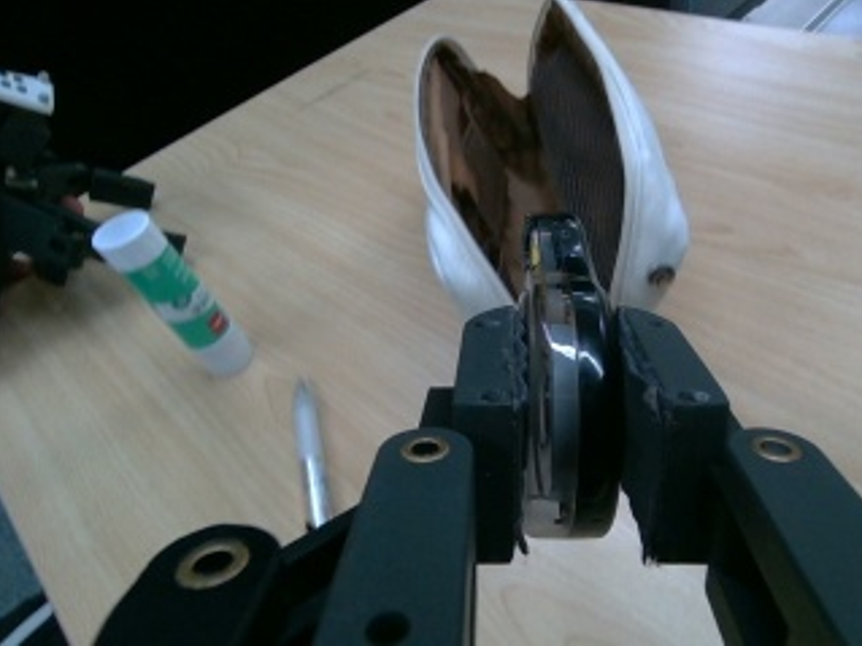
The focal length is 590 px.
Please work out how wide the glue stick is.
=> 0.022 m
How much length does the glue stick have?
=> 0.096 m
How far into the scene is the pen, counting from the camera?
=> 0.280 m
